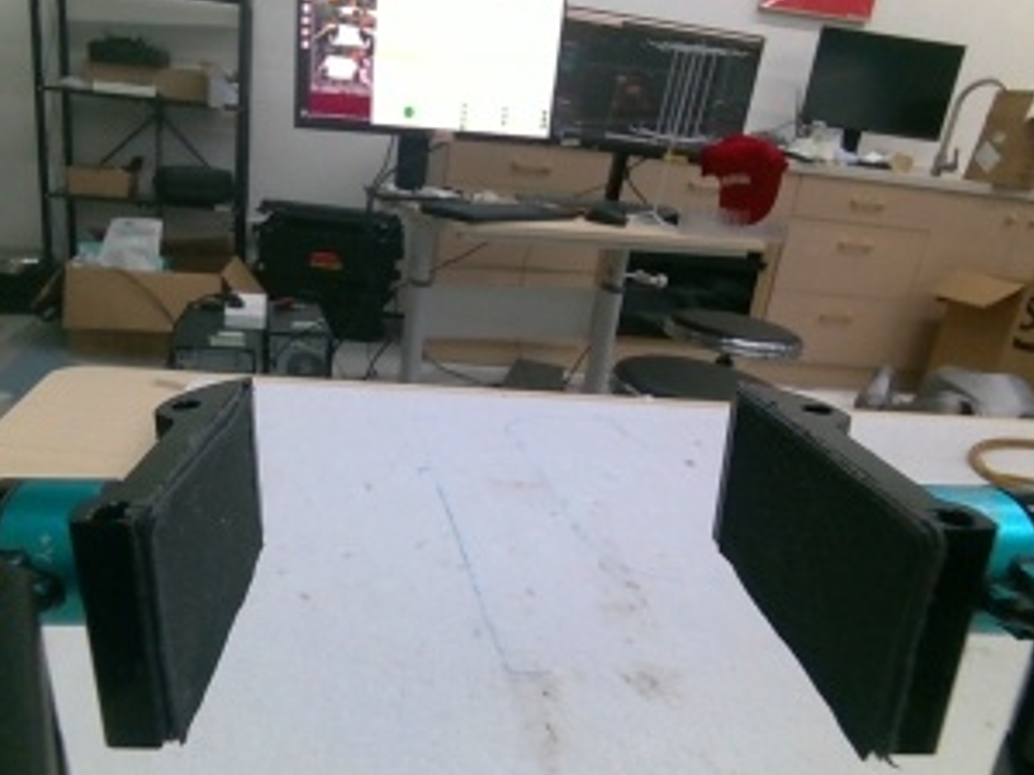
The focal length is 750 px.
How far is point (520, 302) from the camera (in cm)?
206.8
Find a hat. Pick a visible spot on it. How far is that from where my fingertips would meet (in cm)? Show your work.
Where the fingertips would meet: pixel (482, 447), depth ≈ 11.4 cm
Hat: pixel (741, 160), depth ≈ 169.2 cm
Ahead = object depth − fingertip depth = 169.2 − 11.4 = 157.8 cm
Right of the fingertips ≈ 72.1 cm
Down from the fingertips ≈ -54.4 cm
Straight-line distance = √(ahead² + right² + down²) = √(157.8² + 72.1² + (-54.4)²) = 181.8 cm
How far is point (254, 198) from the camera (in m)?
3.105
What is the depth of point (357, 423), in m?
0.415
